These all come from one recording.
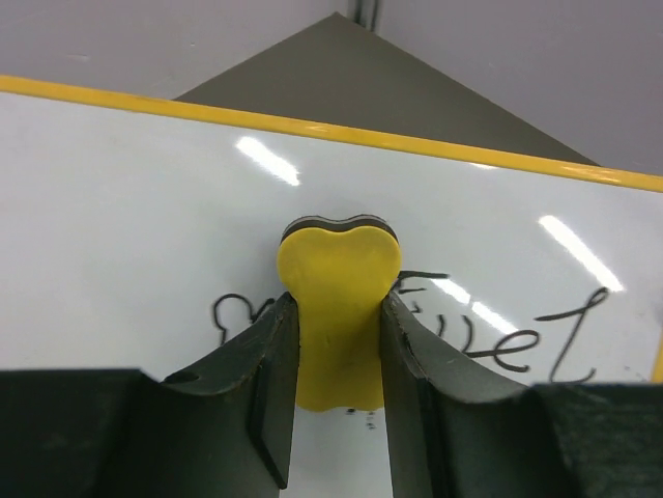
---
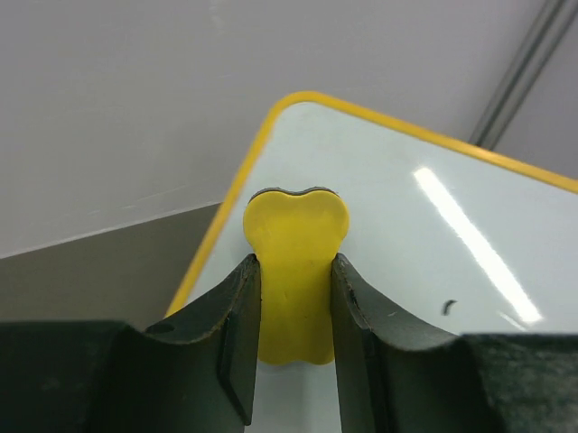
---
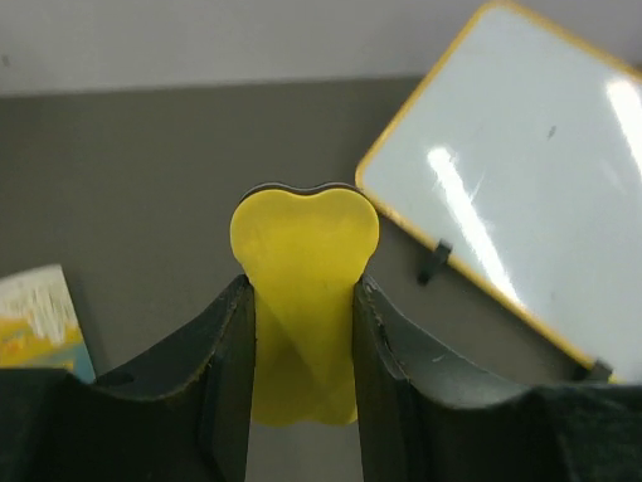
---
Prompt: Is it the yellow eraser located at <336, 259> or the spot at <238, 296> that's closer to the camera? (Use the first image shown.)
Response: The yellow eraser located at <336, 259>.

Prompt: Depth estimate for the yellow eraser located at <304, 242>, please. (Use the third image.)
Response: Roughly 13.1 centimetres.

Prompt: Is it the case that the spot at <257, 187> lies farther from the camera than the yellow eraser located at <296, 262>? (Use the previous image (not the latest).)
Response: Yes.

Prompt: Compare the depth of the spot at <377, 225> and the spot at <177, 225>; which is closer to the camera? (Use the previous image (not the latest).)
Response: The spot at <377, 225>.

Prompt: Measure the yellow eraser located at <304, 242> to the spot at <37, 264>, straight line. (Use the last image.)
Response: Roughly 32.3 centimetres.

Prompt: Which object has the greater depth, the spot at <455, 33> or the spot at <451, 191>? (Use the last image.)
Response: The spot at <455, 33>.

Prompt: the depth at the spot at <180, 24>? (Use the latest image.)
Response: Roughly 47.5 centimetres.

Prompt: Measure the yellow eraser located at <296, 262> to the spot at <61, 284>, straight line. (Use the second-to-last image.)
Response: Roughly 20.4 centimetres.

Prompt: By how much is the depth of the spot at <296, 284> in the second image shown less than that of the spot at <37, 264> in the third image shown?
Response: 23.7 centimetres.

